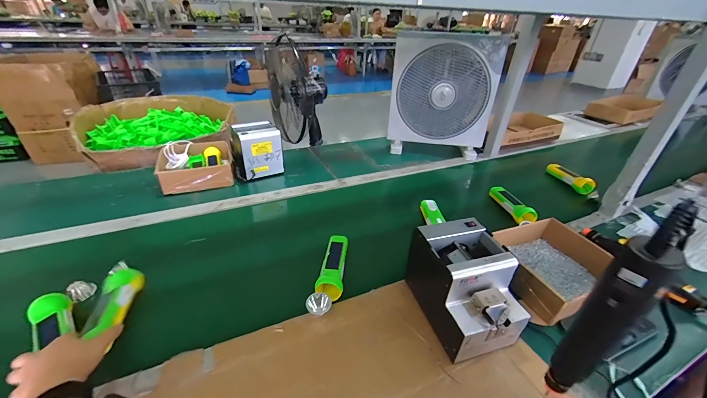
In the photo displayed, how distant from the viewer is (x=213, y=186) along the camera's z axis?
0.86m

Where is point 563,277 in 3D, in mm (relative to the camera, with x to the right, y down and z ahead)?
(432, 162, 611)

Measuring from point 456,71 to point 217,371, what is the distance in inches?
40.61

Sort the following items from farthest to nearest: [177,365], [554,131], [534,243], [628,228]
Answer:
[554,131]
[628,228]
[534,243]
[177,365]

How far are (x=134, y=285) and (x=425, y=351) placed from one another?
526 millimetres

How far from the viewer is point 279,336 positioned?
492mm

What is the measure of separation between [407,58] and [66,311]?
1047 millimetres

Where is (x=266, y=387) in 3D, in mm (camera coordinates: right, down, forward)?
(-125, 273, 428)

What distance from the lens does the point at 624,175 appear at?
2.604ft

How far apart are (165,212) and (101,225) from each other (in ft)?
0.44

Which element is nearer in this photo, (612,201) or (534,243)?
(534,243)

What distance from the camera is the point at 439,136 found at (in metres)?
1.11

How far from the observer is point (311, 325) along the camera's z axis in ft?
1.68

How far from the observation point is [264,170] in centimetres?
92.7

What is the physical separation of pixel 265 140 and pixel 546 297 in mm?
792

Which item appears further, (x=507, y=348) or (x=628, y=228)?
(x=628, y=228)

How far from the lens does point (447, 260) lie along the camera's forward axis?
507 mm

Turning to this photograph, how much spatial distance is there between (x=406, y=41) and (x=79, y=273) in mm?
1081

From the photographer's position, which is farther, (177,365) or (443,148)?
(443,148)

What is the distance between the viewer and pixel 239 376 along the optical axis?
17.22 inches

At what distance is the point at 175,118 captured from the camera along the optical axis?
140.5cm

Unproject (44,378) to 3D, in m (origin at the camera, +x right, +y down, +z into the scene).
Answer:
(-0.365, 0.212, 0.351)

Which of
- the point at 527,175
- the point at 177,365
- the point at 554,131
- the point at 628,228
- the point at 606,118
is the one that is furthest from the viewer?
the point at 606,118
